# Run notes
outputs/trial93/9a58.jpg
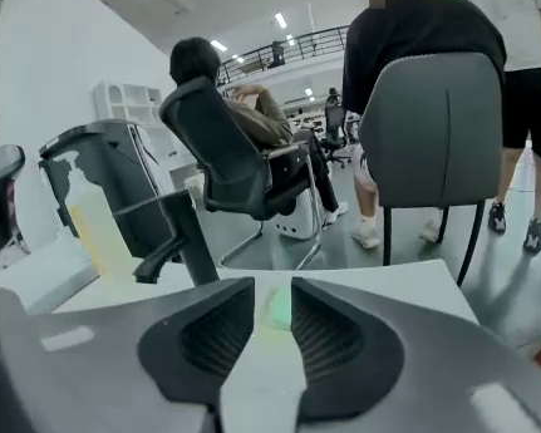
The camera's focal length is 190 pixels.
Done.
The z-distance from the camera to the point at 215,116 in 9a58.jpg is 57.9 centimetres.
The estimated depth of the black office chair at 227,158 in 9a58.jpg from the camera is 75.5 centimetres.
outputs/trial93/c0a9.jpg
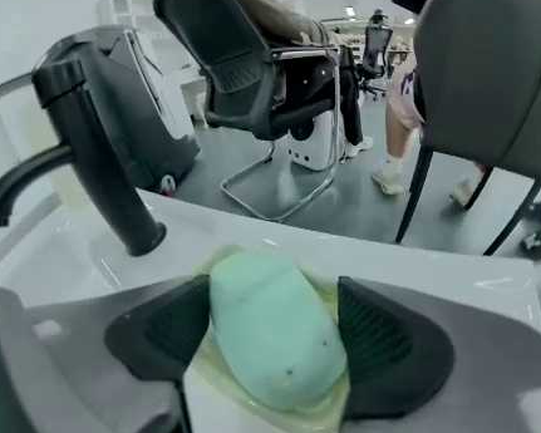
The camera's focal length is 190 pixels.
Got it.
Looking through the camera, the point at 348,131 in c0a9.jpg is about 92.5 centimetres away.
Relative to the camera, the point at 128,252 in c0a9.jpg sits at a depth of 17.0 centimetres.
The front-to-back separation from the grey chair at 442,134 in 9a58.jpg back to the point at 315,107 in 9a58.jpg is 500.7 centimetres.
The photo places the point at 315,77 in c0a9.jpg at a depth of 61.0 centimetres.
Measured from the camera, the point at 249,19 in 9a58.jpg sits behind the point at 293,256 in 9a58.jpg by 259.0 centimetres.
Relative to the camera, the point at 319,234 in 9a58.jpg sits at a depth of 115.6 centimetres.
